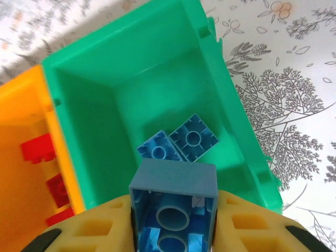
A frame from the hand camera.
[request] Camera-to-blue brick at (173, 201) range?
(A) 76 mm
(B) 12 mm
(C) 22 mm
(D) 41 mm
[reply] A
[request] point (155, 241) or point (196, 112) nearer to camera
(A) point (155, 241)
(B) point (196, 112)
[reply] A
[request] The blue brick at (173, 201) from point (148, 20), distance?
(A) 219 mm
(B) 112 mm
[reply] B
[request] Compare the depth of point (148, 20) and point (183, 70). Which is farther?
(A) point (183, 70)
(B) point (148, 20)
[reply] A
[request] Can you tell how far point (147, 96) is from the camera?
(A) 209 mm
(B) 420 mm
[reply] A
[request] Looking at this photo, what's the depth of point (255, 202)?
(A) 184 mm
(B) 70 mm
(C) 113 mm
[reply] A
